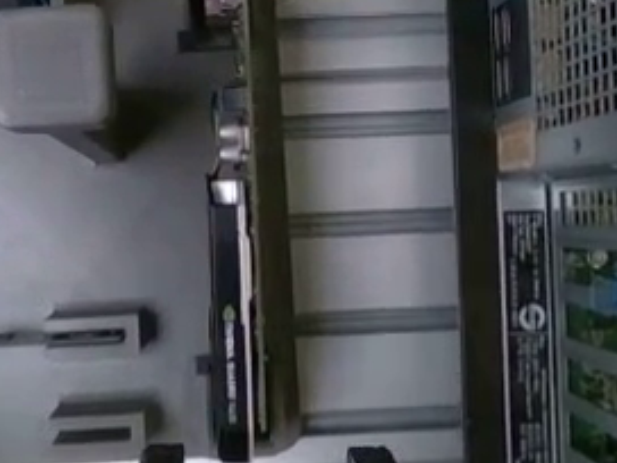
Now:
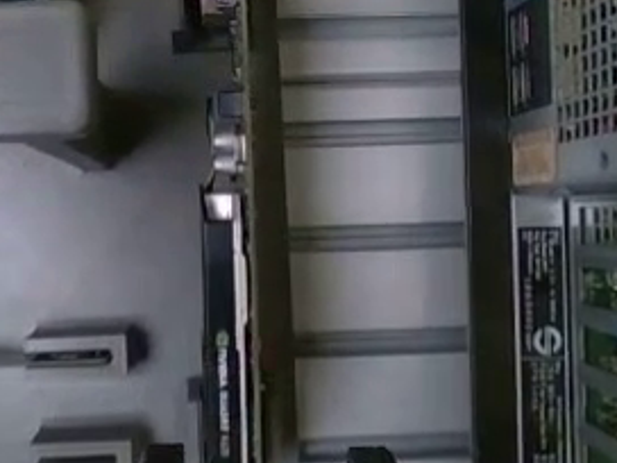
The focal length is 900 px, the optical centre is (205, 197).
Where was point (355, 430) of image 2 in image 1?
[353, 404]
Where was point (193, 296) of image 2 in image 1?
[200, 279]
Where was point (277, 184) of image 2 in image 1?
[278, 174]
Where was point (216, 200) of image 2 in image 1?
[222, 187]
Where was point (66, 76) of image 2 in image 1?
[88, 72]
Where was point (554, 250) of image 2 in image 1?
[537, 232]
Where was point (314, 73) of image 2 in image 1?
[311, 70]
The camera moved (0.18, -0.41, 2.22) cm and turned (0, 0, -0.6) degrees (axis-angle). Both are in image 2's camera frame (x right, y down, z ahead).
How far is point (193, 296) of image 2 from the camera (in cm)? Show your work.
Match in image 1: (200, 279)
Lens distortion: small
With the camera's turn undone = (200, 279) rotated by (0, 0, 0.6) degrees = (199, 279)
Parallax in y = 279 - 296 = -17 px
Pixels from centre = 279 - 197 = 82 px
Depth = (focal length * move down - pixels from centre * move ahead) / parallax = (900 * (-0.41) - 82 * 2.22) / (-17) = (-369 - 182.04) / (-17) = -551.04 / (-17) = 32.4 cm
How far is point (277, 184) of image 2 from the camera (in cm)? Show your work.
Match in image 1: (278, 174)
Lens distortion: small
With the camera's turn undone = (278, 174) rotated by (0, 0, 0.6) degrees = (278, 175)
Parallax in y = 175 - 184 = -9 px, too small to triangulate
Depth by eye: about 33.2 cm
